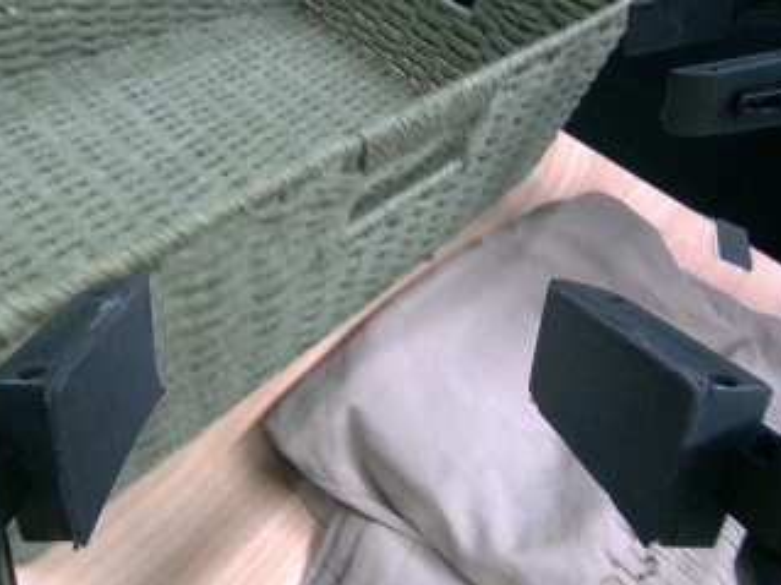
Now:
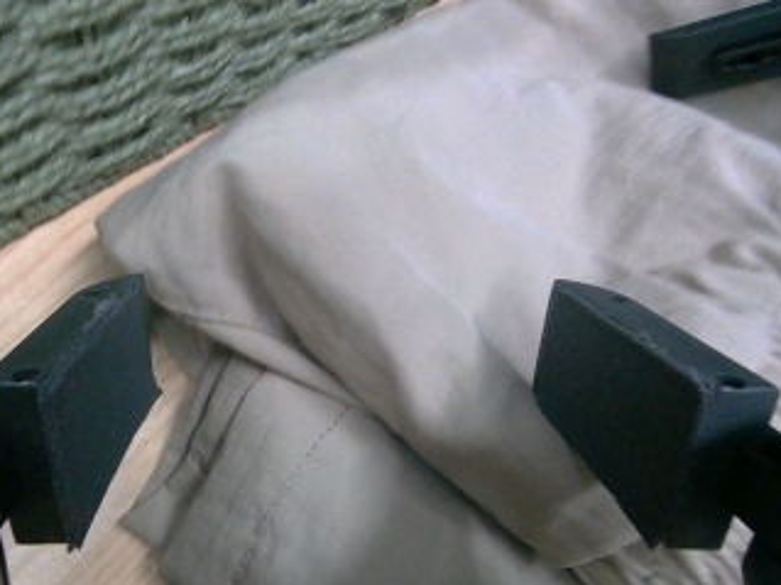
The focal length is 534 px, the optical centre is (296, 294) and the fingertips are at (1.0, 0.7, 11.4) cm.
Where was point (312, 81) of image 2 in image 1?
[384, 332]
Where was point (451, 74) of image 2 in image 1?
[465, 312]
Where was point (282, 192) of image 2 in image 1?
[381, 420]
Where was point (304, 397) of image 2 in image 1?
[395, 537]
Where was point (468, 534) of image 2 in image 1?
out of view
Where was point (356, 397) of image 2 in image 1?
[424, 537]
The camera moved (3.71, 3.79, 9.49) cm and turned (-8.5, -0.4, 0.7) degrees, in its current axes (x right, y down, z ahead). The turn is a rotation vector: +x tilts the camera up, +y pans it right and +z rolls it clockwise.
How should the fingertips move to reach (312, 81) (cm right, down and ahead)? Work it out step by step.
Match in image 1: (384, 332)
Lens distortion: small
Without the rotation = (384, 332) rotated by (8.5, 0.4, -0.7) degrees = (388, 252)
Parallax in y = 252 - 81 = 171 px
Pixels from centre = 252 - 294 = -42 px
Depth = (focal length * move down - pixels from centre * move ahead) / parallax = (534 * 3.79 - (-42) * 9.49) / 171 = (2023.86 - (-398.58)) / 171 = 2422.44 / 171 = 14.2 cm
Right of the camera = (x - centre x) * depth / focal length = (312 - 296) * 14.2 / 534 = 0.4 cm
Down from the camera = (y - centre y) * depth / focal length = (81 - 294) * 14.2 / 534 = -5.7 cm
Offset = (right, down, depth) - fingertips = (0.4, -5.7, 14.2) - (1.0, 0.7, 11.4) = (-0.6, -6.4, 2.8) cm
Is that point where the fingertips would close? no
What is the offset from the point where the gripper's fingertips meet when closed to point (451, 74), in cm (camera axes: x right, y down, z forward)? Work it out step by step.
Match in image 1: (465, 312)
Lens distortion: small
Without the rotation = (465, 312) rotated by (8.5, 0.4, -0.7) degrees = (470, 230)
Parallax in y = 230 - 74 = 156 px
Pixels from centre = 230 - 294 = -64 px
Depth = (focal length * move down - pixels from centre * move ahead) / parallax = (534 * 3.79 - (-64) * 9.49) / 156 = (2023.86 - (-607.36)) / 156 = 2631.22 / 156 = 16.9 cm
Right of the camera = (x - centre x) * depth / focal length = (451 - 296) * 16.9 / 534 = 4.9 cm
Down from the camera = (y - centre y) * depth / focal length = (74 - 294) * 16.9 / 534 = -7.0 cm
Offset = (right, down, depth) - fingertips = (4.9, -7.0, 16.9) - (1.0, 0.7, 11.4) = (3.9, -7.7, 5.5) cm
Is that point where the fingertips would close? no
